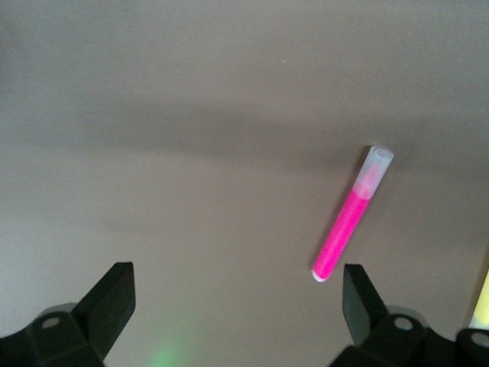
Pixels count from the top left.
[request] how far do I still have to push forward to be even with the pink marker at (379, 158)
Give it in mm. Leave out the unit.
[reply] 79
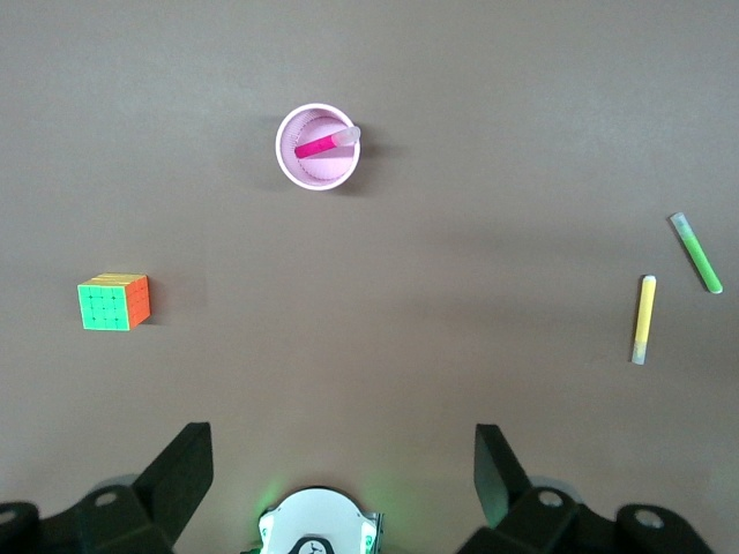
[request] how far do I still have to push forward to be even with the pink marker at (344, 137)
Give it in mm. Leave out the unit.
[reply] 324
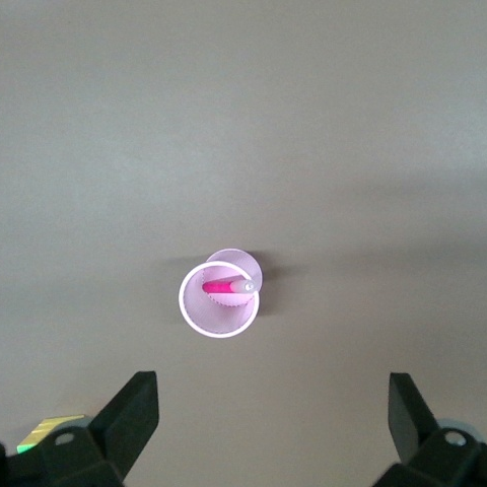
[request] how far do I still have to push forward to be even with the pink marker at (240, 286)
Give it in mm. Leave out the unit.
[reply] 277
